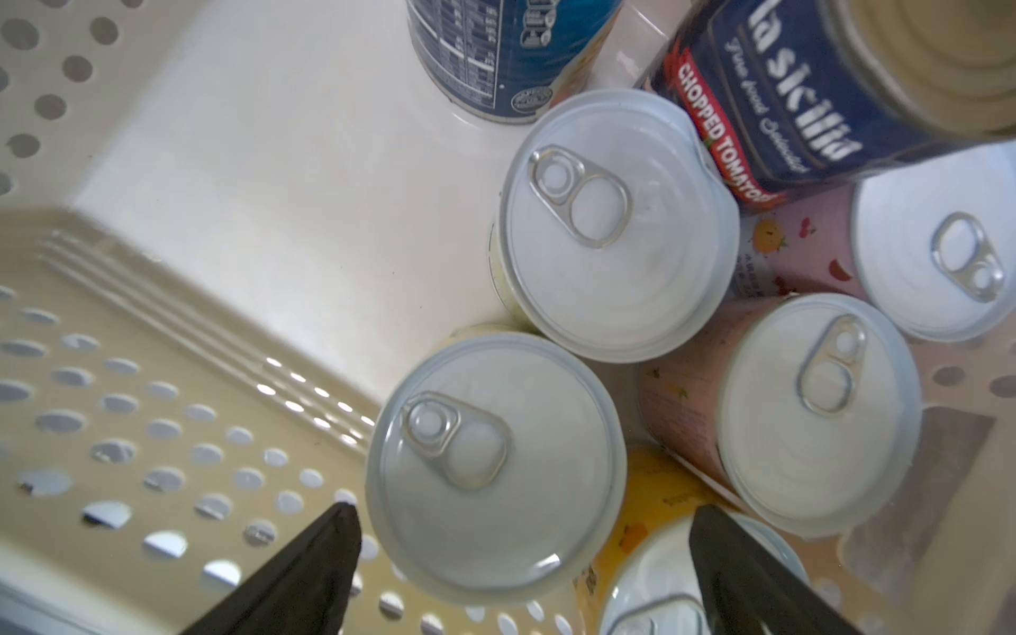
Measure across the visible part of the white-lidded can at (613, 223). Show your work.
Real span ≈ 7.5 cm
Opposite edges: (502, 194), (736, 256)
Span in the image = √((736 − 502)² + (256 − 194)²) = 242 px
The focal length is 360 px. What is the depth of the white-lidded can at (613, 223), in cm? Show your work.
Distance = focal length × real span ÷ span in the image = 360 × 7.5 ÷ 242 = 11.2 cm
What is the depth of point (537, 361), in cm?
10.0
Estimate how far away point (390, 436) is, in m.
0.095
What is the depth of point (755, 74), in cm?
8.7
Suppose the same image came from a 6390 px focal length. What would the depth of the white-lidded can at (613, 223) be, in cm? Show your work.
Distance = focal length × real span ÷ span in the image = 6390 × 7.5 ÷ 242 = 198.0 cm
